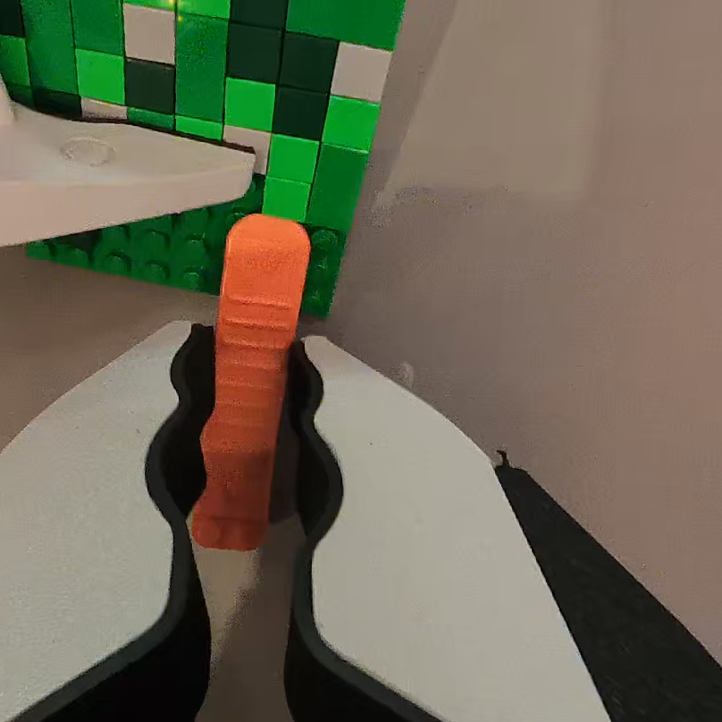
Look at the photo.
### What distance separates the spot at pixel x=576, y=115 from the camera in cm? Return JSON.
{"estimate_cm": 14}

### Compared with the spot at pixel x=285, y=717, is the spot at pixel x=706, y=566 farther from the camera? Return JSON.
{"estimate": false}

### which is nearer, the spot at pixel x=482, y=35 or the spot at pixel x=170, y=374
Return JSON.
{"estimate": "spot at pixel x=170, y=374"}

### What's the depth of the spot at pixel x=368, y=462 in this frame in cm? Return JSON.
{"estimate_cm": 9}

